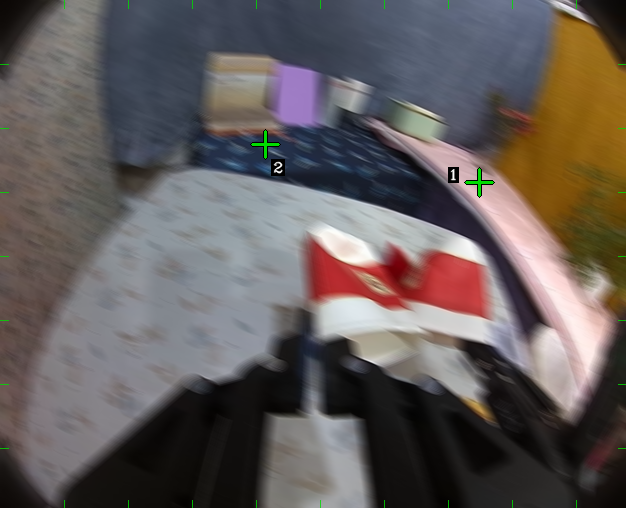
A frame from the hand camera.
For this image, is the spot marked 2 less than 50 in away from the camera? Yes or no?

yes

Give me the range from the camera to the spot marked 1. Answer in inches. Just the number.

27.8

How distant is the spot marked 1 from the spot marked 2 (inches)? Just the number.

29.4

